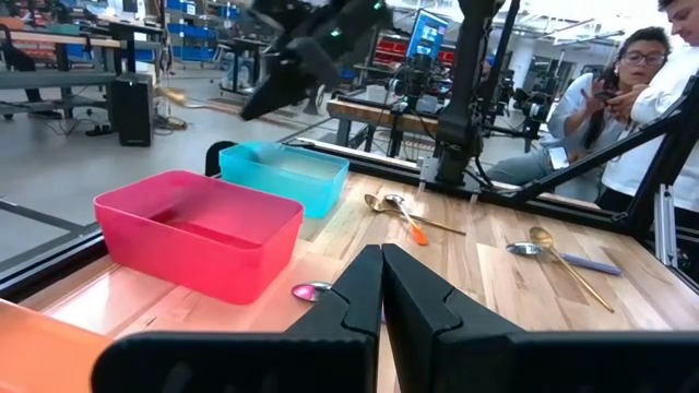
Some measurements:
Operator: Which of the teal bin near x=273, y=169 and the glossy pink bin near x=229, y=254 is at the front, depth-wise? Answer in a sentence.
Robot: Comparing the teal bin near x=273, y=169 and the glossy pink bin near x=229, y=254, the smaller distance from the camera belongs to the glossy pink bin.
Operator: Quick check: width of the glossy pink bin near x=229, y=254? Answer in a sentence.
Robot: Edge to edge, the glossy pink bin near x=229, y=254 spans 19.4 centimeters.
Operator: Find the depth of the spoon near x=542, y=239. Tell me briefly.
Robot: The spoon near x=542, y=239 sits 57.2 centimeters from the camera.
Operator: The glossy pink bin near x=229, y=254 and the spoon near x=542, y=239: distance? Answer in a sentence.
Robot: The estimated distance from the spoon near x=542, y=239 to the glossy pink bin near x=229, y=254 is 49.1 centimeters.
